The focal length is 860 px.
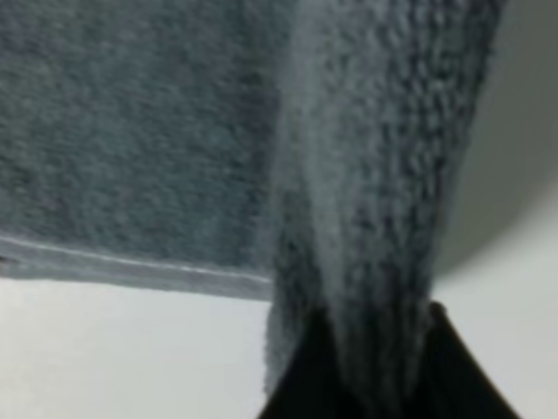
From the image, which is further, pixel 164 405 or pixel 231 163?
pixel 164 405

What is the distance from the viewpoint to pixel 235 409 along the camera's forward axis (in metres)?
0.242

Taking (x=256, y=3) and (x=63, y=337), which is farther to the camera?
(x=63, y=337)

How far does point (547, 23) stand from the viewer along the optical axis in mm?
196

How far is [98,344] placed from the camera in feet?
0.782

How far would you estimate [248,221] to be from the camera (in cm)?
20.8

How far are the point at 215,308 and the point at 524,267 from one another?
8.1cm

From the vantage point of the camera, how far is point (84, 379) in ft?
0.797

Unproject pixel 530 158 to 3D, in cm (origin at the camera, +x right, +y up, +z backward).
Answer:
(6.1, 1.2, -20.7)

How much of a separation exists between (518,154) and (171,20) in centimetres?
8.9

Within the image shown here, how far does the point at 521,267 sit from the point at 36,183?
0.397ft

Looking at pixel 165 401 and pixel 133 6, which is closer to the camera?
pixel 133 6

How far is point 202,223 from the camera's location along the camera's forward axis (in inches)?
8.24

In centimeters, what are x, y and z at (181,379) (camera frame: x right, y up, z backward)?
(-2.6, -4.6, -24.0)

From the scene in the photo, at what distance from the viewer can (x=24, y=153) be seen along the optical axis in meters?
0.208

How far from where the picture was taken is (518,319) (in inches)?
8.87

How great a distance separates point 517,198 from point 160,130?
8.8 centimetres

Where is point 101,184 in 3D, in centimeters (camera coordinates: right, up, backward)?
(-4.2, 0.6, -20.8)

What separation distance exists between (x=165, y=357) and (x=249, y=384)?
0.078 feet

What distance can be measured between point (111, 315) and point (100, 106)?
6.1 centimetres

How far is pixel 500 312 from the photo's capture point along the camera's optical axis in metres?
0.225
